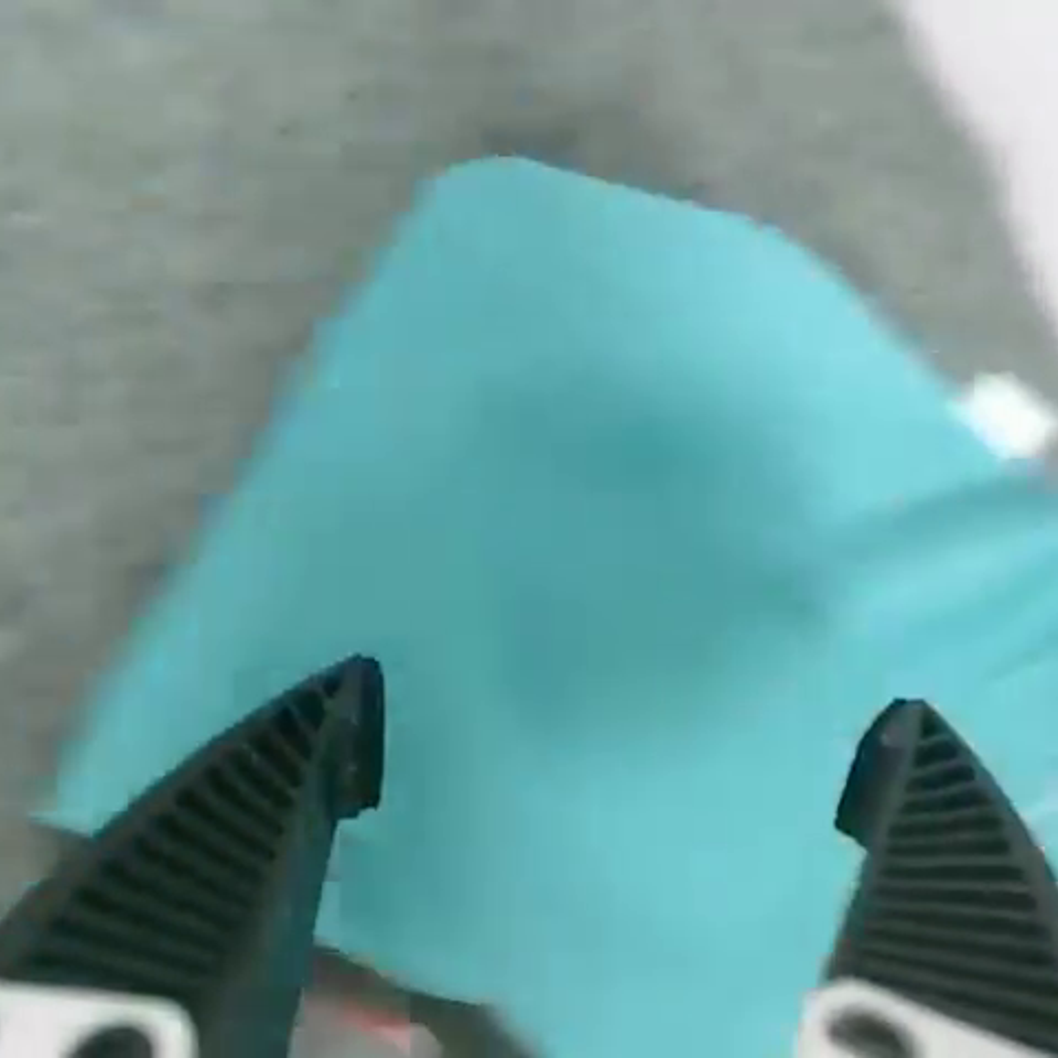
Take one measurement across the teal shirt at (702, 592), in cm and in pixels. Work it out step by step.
Actual size: about 23.5 cm
Edge pixels: (501, 1015), (848, 287)
Apparent size = sqrt((848 - 501)^2 + (1015 - 287)^2) = 806 px
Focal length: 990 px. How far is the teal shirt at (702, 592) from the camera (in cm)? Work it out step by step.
Depth = focal length * actual size / apparent size = 990 * 23.5 / 806 = 28.9 cm
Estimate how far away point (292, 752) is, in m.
0.110
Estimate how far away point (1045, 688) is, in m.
0.314
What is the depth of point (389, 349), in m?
0.275
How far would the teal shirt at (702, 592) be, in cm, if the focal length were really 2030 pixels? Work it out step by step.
Depth = focal length * actual size / apparent size = 2030 * 23.5 / 806 = 59.2 cm
